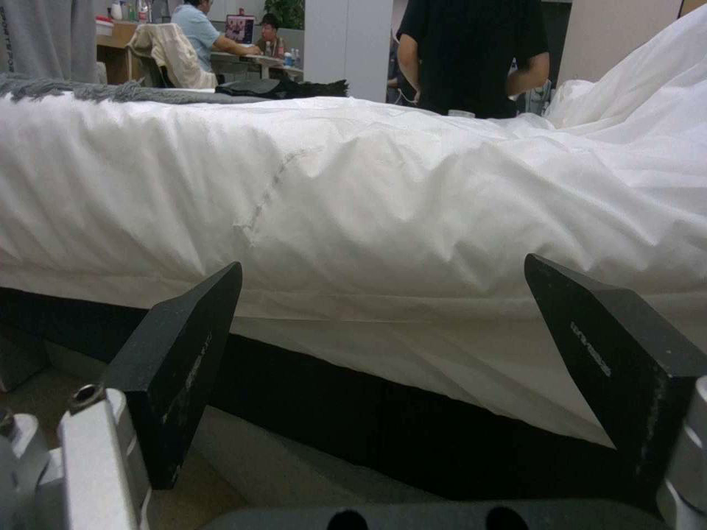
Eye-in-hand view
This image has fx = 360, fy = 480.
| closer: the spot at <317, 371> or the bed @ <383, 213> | The bed @ <383, 213>. |
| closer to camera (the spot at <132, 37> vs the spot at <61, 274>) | The spot at <61, 274>. |
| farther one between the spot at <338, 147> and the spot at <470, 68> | The spot at <470, 68>. |
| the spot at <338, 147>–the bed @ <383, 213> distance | 7.9 cm. |
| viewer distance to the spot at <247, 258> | 37.5 cm. |
